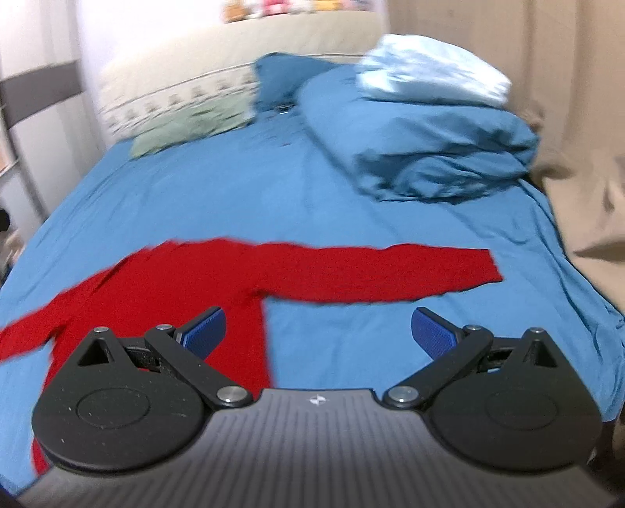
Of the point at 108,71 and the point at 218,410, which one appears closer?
the point at 218,410

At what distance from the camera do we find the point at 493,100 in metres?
0.500

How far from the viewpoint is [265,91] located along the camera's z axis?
1.431 meters

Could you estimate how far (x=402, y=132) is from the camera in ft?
1.809

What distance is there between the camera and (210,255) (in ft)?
1.871

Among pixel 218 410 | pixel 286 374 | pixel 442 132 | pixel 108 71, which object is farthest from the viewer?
pixel 108 71

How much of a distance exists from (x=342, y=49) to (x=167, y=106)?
110.9 centimetres

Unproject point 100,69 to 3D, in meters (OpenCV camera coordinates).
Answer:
(-1.387, -1.151, 1.215)

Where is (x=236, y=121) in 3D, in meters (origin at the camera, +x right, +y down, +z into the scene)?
(-0.378, -0.600, 1.256)

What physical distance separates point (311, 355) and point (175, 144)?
4.207ft

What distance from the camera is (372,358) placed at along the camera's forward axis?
0.344 meters

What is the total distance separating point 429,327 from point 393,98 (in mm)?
614

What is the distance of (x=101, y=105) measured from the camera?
1298 mm

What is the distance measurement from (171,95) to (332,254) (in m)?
1.545

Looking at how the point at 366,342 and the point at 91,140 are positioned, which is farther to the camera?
the point at 91,140

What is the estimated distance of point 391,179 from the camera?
0.612 meters

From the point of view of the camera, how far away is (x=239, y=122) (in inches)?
49.35

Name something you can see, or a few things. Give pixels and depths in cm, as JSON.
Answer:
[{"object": "sweater", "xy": [164, 289], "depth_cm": 50.1}]
